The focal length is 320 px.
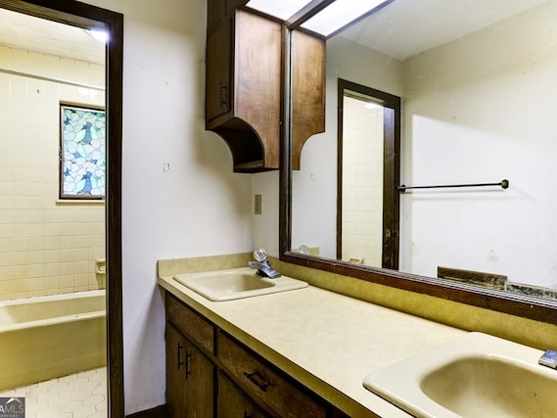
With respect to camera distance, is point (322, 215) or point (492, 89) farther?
point (322, 215)

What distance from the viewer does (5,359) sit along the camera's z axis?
205 cm

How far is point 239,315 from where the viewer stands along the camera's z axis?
3.49 ft

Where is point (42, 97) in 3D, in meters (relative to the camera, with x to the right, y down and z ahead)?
(-2.04, -0.97, 2.77)

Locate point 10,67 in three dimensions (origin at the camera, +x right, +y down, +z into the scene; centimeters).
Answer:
(-218, -116, 260)

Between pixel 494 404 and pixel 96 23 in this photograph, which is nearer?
pixel 494 404

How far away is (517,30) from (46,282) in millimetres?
3564

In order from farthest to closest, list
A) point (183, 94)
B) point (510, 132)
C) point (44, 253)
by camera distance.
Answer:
1. point (44, 253)
2. point (183, 94)
3. point (510, 132)

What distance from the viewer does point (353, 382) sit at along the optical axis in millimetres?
643

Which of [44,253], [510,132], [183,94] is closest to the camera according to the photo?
[510,132]

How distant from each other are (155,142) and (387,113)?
1.18 metres

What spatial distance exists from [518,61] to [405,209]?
2.27ft

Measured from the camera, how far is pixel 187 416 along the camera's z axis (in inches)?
55.7

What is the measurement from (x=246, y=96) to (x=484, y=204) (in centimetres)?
114

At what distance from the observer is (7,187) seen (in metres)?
2.66

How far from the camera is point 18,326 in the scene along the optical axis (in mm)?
2118

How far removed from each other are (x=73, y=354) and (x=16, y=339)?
38 cm

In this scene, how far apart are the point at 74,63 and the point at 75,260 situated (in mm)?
1785

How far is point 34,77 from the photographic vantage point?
2.64 m

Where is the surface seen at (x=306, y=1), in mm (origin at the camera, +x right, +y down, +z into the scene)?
(135, -985, 1528)

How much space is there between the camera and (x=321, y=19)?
5.22 feet

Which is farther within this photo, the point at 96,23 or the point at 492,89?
the point at 96,23

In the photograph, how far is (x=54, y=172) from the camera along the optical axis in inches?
112
